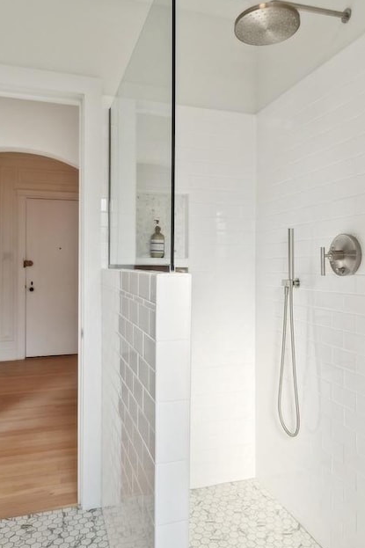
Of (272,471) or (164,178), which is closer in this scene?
(164,178)

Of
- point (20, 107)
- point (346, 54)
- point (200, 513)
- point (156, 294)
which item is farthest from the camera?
point (20, 107)

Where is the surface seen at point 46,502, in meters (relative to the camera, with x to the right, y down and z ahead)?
(-0.68, 1.15, 2.39)

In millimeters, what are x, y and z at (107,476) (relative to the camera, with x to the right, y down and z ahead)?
(-330, 897, 2092)

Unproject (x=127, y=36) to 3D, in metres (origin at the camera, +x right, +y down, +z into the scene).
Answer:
(-0.29, -1.25, 2.33)

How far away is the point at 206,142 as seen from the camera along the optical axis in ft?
8.04

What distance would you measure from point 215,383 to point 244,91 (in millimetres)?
1650

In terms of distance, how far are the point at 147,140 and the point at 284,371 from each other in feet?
4.48

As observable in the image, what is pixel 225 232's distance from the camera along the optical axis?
2.49 meters

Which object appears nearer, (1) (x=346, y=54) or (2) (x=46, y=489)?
(1) (x=346, y=54)

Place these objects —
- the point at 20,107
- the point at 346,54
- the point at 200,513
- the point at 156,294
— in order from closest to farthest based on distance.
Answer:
the point at 156,294 → the point at 346,54 → the point at 200,513 → the point at 20,107

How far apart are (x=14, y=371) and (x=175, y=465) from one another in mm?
4332

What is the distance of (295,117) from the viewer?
2.12m

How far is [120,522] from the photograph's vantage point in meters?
1.72

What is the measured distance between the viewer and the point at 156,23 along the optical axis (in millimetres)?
1351

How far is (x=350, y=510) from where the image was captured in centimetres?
177

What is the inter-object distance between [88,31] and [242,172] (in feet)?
3.55

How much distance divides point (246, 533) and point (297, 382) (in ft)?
2.31

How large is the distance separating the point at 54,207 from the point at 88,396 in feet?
13.0

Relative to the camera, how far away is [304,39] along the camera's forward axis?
2.02 meters

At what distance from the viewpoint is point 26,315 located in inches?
223

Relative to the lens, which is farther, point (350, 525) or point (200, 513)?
point (200, 513)

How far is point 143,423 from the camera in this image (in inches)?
49.8
